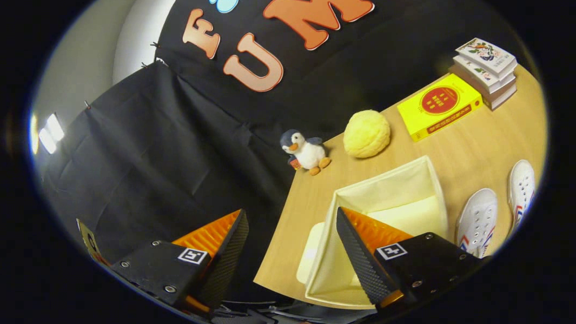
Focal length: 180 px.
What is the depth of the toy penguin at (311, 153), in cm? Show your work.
True size ≈ 21.7 cm
Opposite edges: (280, 137), (329, 163)
Size in pixels = √((329 − 280)² + (163 − 137)²) = 55 px
Depth = focal length × true size / size in pixels = 180 × 21.7 / 55 = 71.0 cm
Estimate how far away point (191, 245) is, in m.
0.08
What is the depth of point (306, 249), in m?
0.40
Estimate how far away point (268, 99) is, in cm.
90.1
